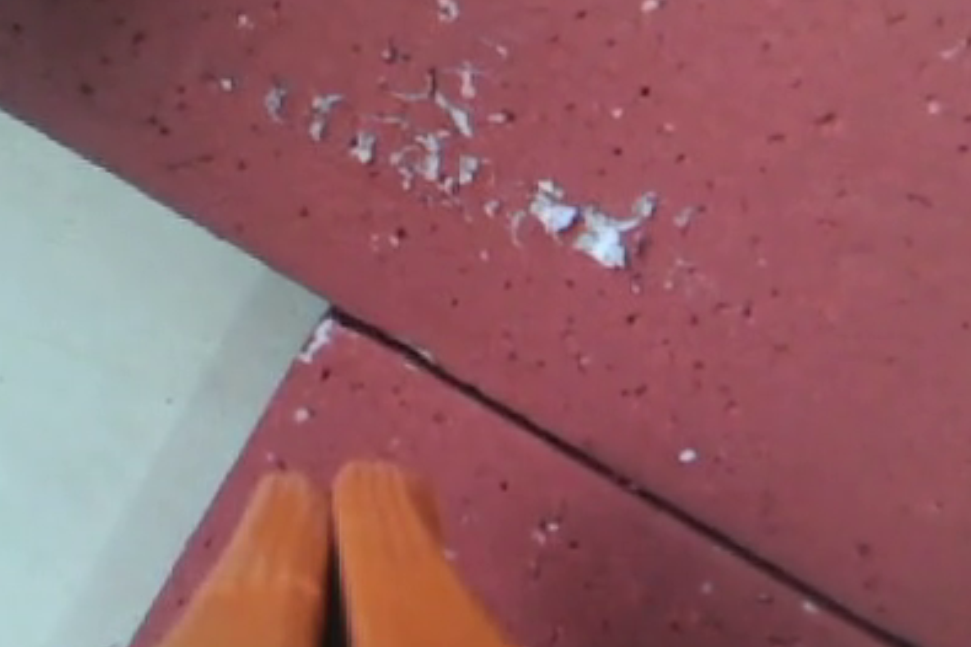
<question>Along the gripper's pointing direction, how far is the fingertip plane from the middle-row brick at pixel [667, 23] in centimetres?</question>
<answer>6.0 cm.</answer>
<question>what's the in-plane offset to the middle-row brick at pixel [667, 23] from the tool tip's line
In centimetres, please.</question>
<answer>Right by 4.4 cm; up by 4.2 cm.</answer>
